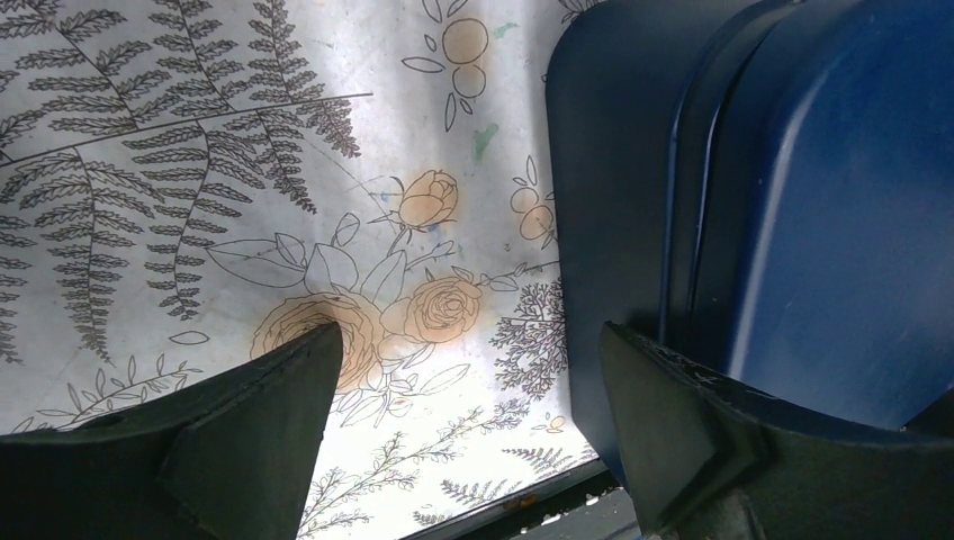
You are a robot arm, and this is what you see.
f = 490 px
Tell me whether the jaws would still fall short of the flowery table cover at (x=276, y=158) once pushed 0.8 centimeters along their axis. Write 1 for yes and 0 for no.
1
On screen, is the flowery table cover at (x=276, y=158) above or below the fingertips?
above
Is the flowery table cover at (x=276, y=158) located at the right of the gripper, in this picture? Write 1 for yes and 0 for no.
0
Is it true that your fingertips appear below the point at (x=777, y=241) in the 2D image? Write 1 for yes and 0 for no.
1
